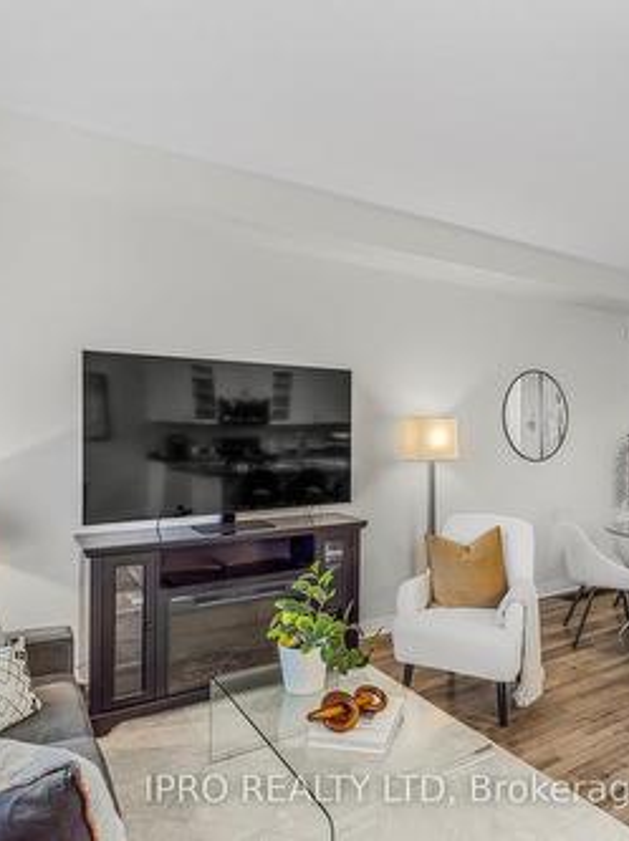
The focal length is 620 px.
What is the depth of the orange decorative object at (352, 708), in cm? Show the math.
Opposite edges: (307, 716), (388, 702)
Real span: about 26.4 cm
Span in pixels = sqrt((388 - 307)^2 + (716 - 702)^2) = 82 px
Distance from the camera = focal length * real span / span in pixels = 620 * 26.4 / 82 = 199.6 cm
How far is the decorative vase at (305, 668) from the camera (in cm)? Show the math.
Opposite edges: (280, 670), (326, 670)
Real span: about 16.2 cm
Span in pixels = 326 - 280 = 46 px
Distance from the camera = focal length * real span / span in pixels = 620 * 16.2 / 46 = 218.3 cm
